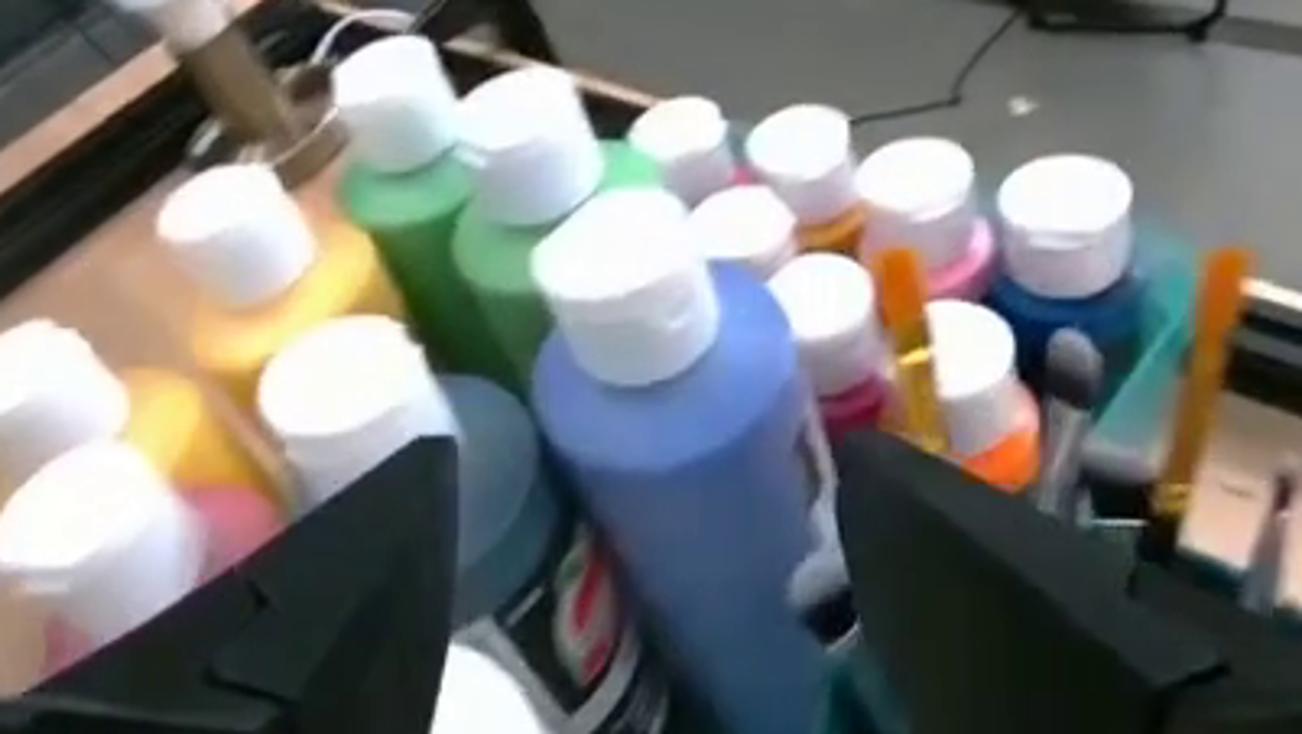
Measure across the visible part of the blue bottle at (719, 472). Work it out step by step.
Actual span ~ 4.3 cm
Edges: (608, 535), (812, 421)
Span in pixels = sqrt((812 - 608)**2 + (535 - 421)**2) = 234 px
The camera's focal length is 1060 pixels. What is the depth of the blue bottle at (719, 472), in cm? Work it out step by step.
Depth = focal length * actual span / span in pixels = 1060 * 4.3 / 234 = 19.5 cm
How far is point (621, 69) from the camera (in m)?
2.089
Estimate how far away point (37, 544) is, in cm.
17.3
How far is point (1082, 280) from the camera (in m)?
0.239
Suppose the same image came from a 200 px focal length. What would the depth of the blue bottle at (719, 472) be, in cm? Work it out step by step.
Depth = focal length * actual span / span in pixels = 200 * 4.3 / 234 = 3.7 cm
